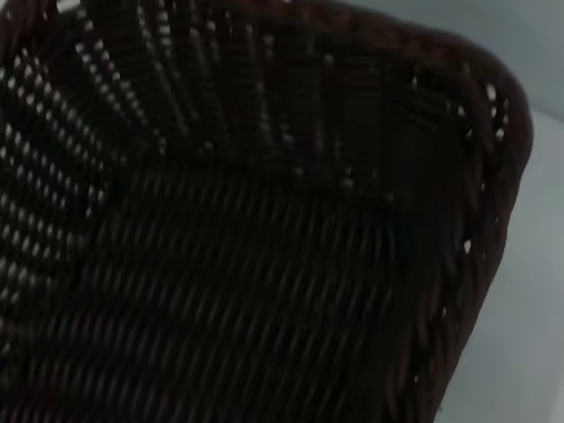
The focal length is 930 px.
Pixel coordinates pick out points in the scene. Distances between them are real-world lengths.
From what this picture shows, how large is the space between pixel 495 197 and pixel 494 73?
0.04 metres

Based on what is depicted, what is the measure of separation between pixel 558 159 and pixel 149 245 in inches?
7.13

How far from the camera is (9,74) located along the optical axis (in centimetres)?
36.7

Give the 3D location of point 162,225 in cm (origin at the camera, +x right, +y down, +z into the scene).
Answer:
(-5.4, 0.6, 41.5)

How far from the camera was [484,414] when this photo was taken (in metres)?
0.36

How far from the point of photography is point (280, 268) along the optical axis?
0.39 metres

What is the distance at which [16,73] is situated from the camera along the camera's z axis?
0.37 metres

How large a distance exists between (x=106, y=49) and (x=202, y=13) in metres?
0.06

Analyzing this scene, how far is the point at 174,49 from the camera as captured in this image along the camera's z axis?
0.37 m

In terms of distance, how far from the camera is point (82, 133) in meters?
0.41

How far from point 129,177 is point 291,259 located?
0.294 ft

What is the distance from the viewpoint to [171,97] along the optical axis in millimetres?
403

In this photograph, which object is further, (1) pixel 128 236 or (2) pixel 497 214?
(1) pixel 128 236

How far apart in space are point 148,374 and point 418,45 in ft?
0.58

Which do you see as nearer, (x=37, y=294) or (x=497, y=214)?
(x=497, y=214)

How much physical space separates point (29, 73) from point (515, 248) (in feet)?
0.69

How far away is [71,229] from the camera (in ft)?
1.37

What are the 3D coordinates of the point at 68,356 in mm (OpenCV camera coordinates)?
(-91, 62, 399)

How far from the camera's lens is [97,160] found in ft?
1.39

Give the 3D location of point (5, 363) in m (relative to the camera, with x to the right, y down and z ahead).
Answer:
(-0.118, 0.065, 0.400)
